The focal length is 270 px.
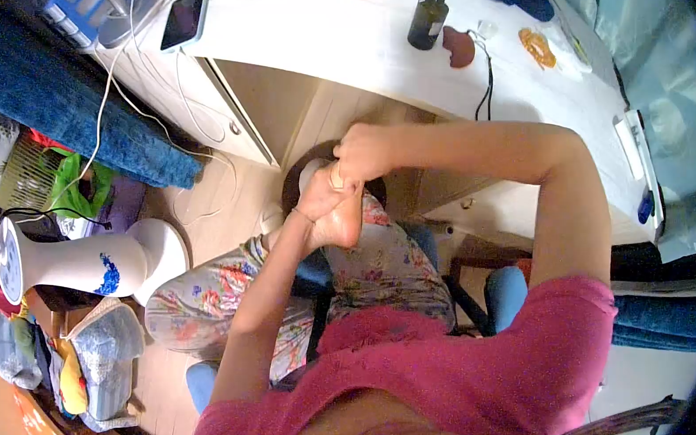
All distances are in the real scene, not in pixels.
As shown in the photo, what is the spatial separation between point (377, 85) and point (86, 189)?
1002mm

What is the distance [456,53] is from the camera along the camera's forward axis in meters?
0.343

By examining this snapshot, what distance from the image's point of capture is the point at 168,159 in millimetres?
786

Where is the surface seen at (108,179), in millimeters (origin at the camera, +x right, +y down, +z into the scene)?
(-913, -128, 729)

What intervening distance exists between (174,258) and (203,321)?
2.417 ft

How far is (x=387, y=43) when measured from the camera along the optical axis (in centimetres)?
34.2

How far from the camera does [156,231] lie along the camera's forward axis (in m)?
0.988

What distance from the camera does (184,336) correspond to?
1.243 ft

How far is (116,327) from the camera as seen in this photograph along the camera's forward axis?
2.497 feet

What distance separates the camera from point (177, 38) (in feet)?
1.029

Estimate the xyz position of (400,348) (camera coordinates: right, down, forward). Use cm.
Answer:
(6.3, 15.1, 28.5)

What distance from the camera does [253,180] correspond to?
108.4 centimetres

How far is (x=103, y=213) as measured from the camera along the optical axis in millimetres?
727

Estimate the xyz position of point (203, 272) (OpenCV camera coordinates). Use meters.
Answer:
(-0.252, 0.102, 0.423)
